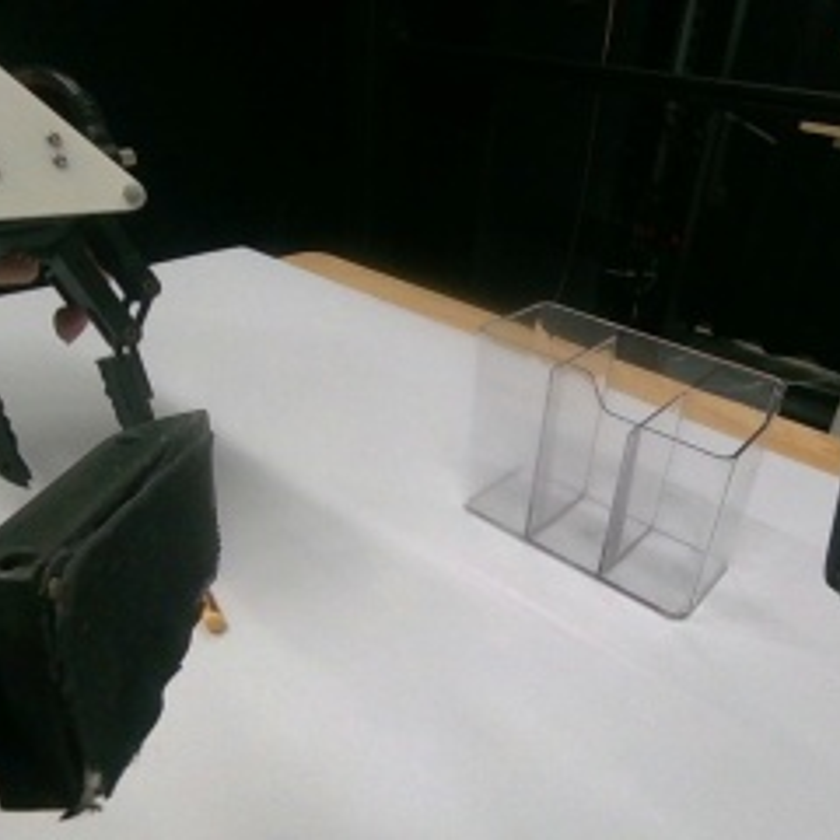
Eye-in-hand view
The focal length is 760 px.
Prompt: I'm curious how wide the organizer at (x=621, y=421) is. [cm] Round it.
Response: Around 13 cm across.

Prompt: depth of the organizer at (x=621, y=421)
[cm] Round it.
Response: The depth is 32 cm.

